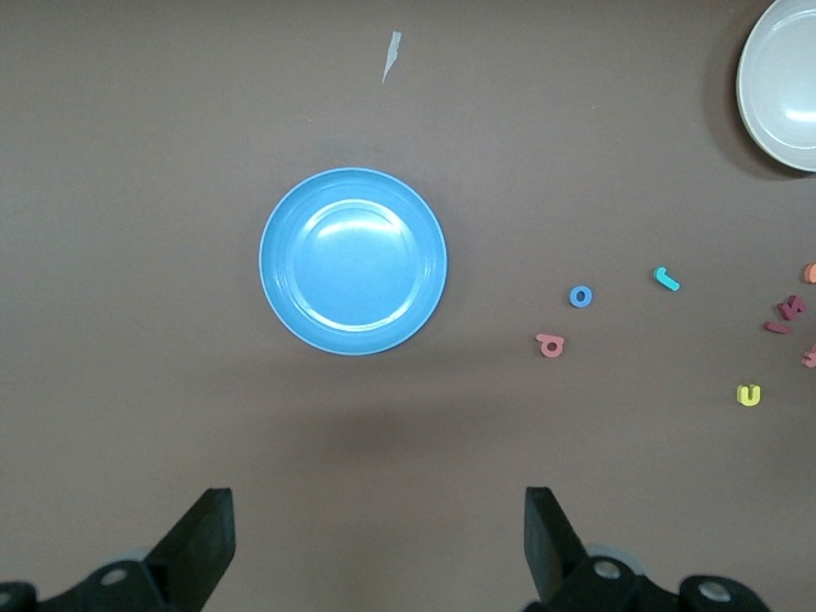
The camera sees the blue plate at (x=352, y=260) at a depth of 539 mm.
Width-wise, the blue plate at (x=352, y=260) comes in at 197 mm.
